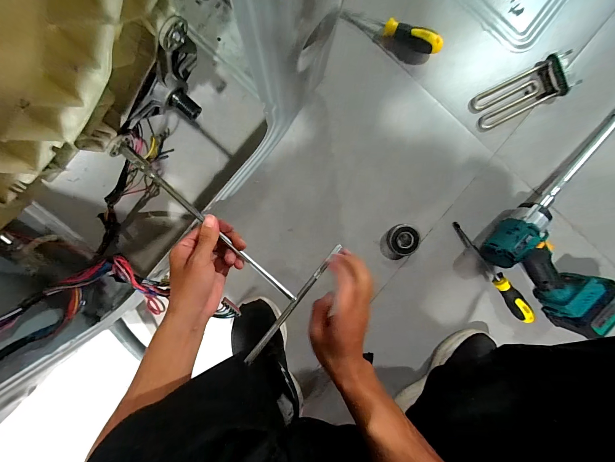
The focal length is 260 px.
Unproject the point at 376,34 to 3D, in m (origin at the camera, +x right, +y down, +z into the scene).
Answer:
(0.120, -0.344, 0.461)

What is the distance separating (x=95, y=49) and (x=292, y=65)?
0.141 m

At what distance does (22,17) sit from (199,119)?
368 mm

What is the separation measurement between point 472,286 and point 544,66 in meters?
0.421

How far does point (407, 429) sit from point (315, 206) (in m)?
0.358

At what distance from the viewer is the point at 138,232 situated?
0.476 m

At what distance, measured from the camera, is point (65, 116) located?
20.7 centimetres

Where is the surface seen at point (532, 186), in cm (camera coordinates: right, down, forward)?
(43.4, -8.5, 50.8)

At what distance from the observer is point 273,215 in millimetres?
508

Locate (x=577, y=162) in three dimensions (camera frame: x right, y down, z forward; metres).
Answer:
(0.500, -0.126, 0.488)

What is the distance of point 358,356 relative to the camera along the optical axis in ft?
1.010

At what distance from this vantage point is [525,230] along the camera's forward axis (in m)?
0.457

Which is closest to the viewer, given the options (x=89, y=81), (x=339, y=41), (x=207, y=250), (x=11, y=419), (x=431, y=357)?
(x=89, y=81)

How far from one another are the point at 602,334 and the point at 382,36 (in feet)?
2.133

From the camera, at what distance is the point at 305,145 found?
1.589 feet

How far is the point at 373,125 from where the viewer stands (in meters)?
0.477

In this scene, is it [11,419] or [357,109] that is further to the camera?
[11,419]

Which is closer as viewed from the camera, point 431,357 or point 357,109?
point 357,109

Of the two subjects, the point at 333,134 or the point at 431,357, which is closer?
the point at 333,134

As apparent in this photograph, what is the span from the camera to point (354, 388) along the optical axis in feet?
0.961

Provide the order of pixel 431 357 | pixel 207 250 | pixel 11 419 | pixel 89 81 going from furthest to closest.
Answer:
pixel 11 419
pixel 431 357
pixel 207 250
pixel 89 81

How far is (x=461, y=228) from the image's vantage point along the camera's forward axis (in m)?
0.509

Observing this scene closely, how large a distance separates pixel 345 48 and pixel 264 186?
0.280 meters
